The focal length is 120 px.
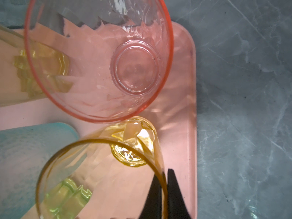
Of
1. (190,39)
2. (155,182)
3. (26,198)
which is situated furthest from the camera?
(190,39)

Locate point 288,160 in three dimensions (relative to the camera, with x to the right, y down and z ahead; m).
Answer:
(0.201, 0.069, 0.148)

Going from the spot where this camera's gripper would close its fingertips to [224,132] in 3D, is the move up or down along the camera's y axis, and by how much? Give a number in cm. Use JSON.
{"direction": "up", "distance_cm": 1.8}

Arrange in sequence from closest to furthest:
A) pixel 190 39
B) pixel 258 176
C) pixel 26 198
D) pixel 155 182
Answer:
pixel 155 182 < pixel 26 198 < pixel 190 39 < pixel 258 176

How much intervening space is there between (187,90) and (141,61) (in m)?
0.07

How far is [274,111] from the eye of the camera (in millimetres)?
142

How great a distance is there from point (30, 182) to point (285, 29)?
0.989 ft

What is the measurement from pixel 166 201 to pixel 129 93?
11.9cm

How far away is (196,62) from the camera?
149 millimetres

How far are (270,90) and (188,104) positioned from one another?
0.11 metres

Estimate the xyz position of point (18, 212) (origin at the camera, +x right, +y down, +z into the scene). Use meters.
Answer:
(-0.096, 0.073, 0.112)

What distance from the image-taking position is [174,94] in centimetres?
15.7

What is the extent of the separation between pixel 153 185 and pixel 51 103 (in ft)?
0.58

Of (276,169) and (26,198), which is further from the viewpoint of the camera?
(276,169)

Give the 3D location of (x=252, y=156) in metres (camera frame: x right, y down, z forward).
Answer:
(0.150, 0.062, 0.155)

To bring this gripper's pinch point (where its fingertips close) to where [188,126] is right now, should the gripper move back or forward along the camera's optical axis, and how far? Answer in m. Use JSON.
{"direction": "forward", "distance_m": 0.065}

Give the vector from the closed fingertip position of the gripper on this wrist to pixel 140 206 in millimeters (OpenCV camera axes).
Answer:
(-18, 67, 66)

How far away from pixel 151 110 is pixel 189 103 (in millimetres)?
51

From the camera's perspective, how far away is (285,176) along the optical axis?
0.498ft

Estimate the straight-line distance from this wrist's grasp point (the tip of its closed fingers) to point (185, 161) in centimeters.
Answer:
8.8

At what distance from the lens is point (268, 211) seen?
16.3 centimetres

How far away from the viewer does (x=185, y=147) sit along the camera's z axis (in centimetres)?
16.6

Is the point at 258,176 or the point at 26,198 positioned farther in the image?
the point at 258,176

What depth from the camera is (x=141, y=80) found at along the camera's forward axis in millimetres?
161

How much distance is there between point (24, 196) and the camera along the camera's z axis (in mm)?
111

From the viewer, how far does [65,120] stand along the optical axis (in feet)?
0.61

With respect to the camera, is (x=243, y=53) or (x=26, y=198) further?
(x=243, y=53)
